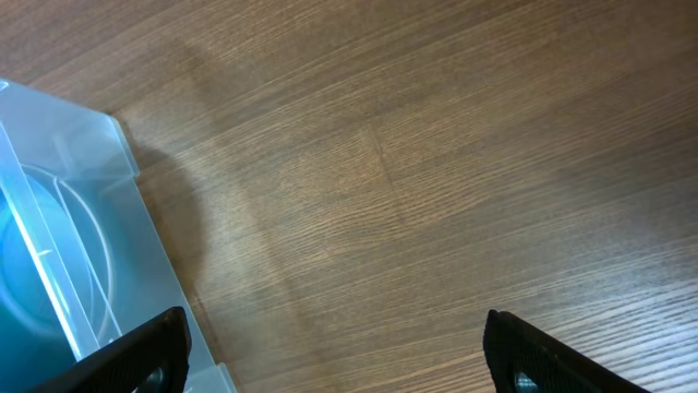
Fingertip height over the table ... 22 centimetres
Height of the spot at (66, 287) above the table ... 13 centimetres
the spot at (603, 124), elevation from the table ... 0 centimetres
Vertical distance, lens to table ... 31 centimetres
